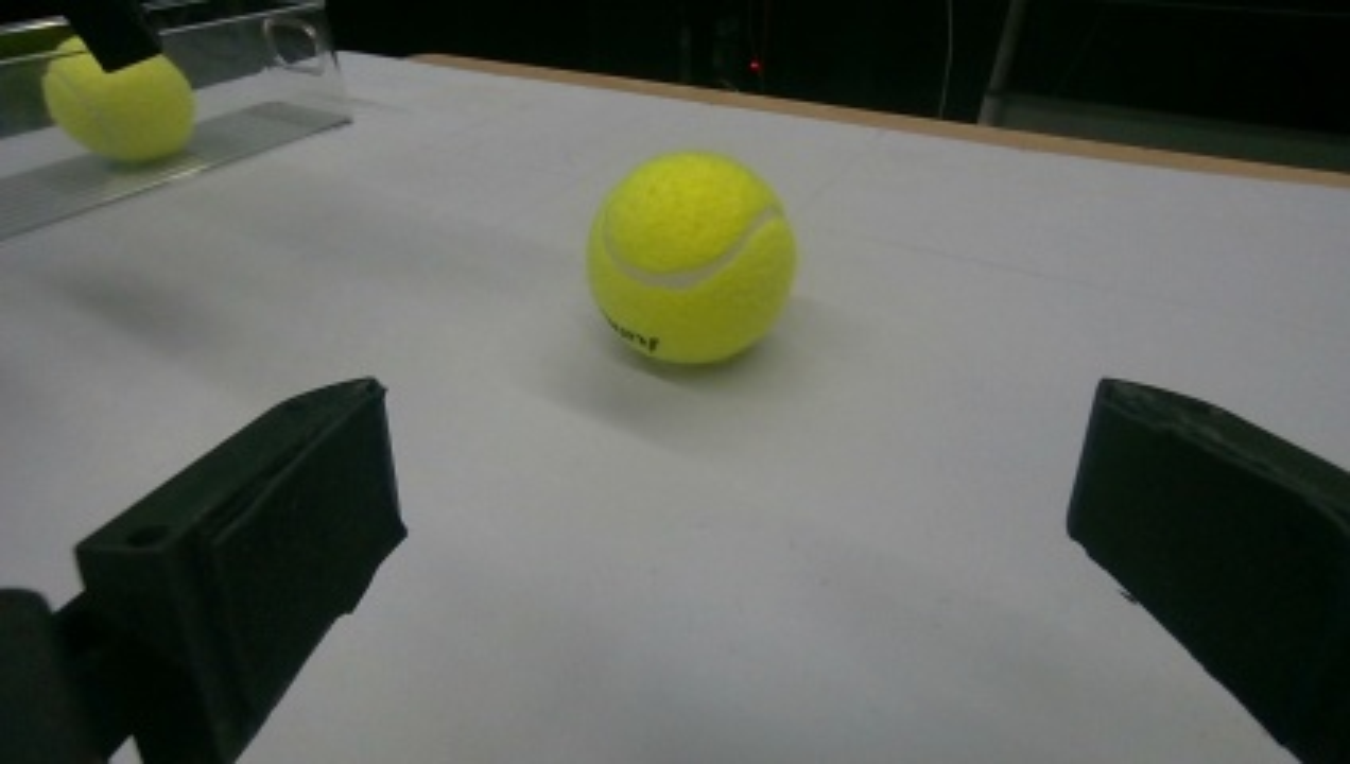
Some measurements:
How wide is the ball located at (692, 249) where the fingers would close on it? Somewhere near 6.1 cm.
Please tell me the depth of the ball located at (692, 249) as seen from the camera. I'd say 19.2 cm.
